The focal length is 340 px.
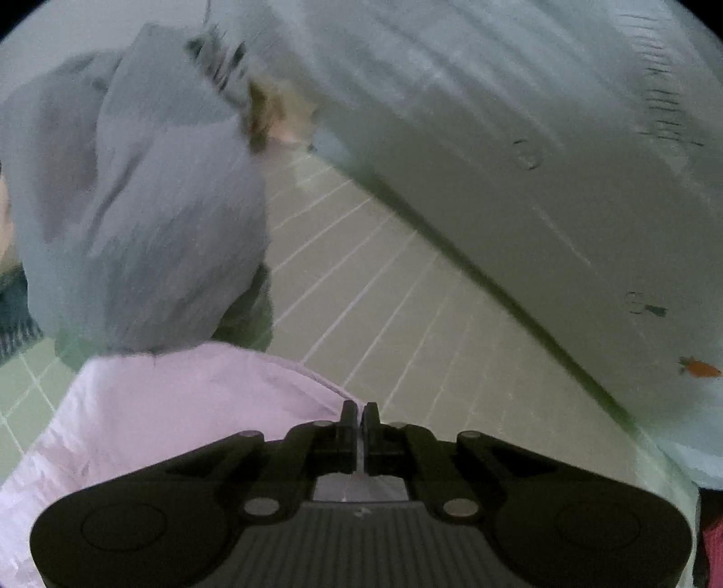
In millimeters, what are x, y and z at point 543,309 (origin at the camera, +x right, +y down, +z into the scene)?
(214, -17, 355)

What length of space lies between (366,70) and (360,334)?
0.859ft

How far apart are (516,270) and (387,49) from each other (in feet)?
0.876

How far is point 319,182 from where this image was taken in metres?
0.390

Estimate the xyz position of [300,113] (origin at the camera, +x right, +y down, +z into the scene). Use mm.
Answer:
(-80, -277, 381)

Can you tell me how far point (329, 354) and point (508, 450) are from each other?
19.0 centimetres

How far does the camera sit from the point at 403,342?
300 millimetres

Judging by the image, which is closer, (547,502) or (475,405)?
(547,502)

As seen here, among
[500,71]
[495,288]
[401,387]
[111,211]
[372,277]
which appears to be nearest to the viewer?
[111,211]

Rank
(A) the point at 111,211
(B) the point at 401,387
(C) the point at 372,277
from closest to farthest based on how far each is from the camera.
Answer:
(A) the point at 111,211 < (B) the point at 401,387 < (C) the point at 372,277

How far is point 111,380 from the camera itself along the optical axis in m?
0.169

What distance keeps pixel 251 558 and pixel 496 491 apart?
5.2 centimetres

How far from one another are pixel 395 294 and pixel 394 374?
91mm

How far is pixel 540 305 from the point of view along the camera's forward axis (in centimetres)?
35.6

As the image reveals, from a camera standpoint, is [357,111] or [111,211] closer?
[111,211]

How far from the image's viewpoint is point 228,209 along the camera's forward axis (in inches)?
6.67

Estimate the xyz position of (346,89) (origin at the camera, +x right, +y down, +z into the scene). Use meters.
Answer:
(-0.015, -0.253, 0.303)

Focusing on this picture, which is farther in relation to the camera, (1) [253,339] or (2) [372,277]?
(2) [372,277]

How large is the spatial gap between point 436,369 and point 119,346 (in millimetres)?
250

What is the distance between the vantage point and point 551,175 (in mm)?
242

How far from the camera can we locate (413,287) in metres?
0.347

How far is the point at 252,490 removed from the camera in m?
0.063

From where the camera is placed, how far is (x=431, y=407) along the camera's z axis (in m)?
0.269
